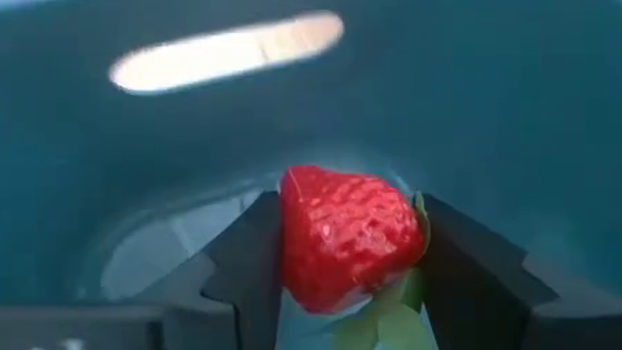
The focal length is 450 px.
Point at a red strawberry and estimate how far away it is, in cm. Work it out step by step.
Location: (351, 230)
Edges: (351, 174), (353, 301)
Size in pixels = sqrt((353 - 351)^2 + (301 - 174)^2) = 127 px
Real size: about 2.6 cm
Depth = focal length * real size / size in pixels = 450 * 2.6 / 127 = 9.2 cm
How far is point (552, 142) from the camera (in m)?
0.13
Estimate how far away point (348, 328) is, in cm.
9.4
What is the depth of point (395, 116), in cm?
17.3
